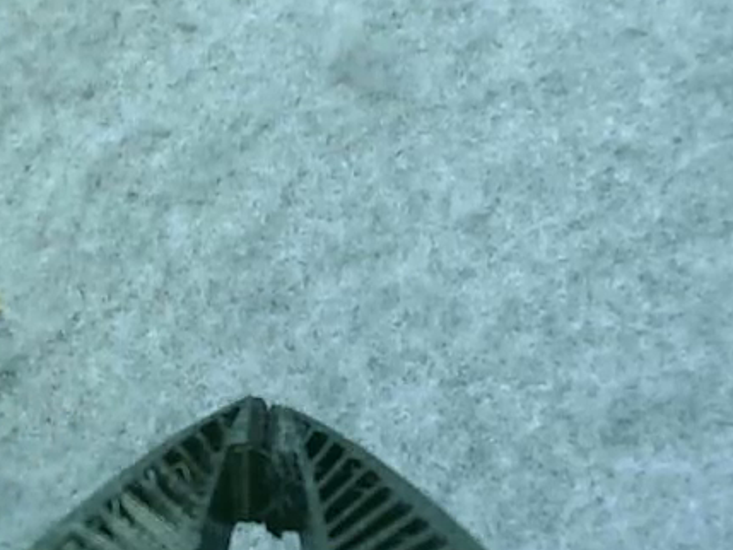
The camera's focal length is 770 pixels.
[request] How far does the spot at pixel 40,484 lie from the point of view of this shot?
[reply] Depth: 17.2cm.
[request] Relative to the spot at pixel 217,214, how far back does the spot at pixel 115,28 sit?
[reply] It's 2.9cm farther away.
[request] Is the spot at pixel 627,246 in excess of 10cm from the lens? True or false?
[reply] True.
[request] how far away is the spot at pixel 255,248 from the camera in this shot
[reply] The depth is 18.3cm.
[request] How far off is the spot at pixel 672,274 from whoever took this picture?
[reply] It's about 16.4cm away.
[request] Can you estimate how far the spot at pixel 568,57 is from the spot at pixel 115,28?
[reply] 12.5cm or so.
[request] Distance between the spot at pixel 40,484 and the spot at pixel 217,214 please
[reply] It comes to 7.5cm.
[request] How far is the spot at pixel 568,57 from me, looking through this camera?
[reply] That's 18.7cm.
